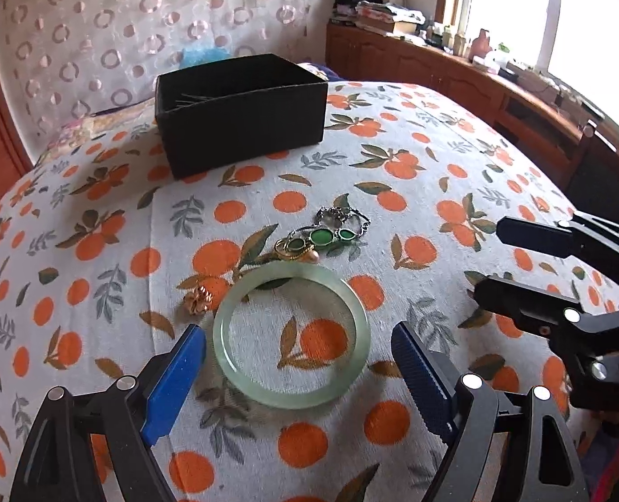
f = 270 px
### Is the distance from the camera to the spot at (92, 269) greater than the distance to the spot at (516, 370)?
Yep

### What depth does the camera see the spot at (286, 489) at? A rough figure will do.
80 millimetres

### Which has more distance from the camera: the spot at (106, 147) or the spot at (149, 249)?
The spot at (106, 147)

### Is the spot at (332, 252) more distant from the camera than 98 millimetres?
Yep

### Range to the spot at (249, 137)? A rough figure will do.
189 millimetres

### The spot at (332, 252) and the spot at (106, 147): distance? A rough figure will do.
270 millimetres

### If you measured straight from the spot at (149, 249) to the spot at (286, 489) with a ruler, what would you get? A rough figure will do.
149 millimetres

